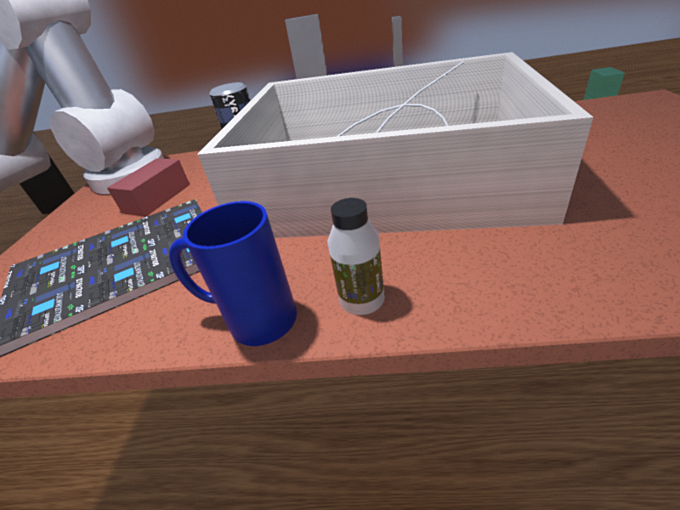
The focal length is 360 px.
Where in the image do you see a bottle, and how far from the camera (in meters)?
(355,257), 0.303 meters

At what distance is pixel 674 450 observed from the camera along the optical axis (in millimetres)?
1022

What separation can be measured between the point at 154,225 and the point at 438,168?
391 mm

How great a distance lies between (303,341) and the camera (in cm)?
33.2

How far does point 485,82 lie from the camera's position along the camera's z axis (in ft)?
1.924

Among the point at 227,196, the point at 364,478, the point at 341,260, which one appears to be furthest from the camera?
the point at 364,478

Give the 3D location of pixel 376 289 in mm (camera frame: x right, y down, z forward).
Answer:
(33, 32, 334)

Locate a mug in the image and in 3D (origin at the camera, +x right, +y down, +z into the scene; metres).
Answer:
(239,271), at (-0.078, 0.013, 0.281)

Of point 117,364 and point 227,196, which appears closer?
point 117,364

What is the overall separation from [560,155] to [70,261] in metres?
0.587

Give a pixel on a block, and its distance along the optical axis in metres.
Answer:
(149, 187), 0.564 metres

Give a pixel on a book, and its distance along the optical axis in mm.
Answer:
(91, 277), 434 mm

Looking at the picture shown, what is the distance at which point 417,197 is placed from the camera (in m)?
0.409

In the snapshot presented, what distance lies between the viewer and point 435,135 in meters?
0.363

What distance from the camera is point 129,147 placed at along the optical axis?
648 mm

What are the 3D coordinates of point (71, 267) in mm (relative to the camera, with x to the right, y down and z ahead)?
(-338, 16, 458)

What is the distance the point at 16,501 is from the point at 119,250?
4.239 feet

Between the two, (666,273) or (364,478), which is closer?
(666,273)

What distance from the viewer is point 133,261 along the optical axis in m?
0.449

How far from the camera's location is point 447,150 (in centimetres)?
37.2

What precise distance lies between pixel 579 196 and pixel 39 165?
2.934ft
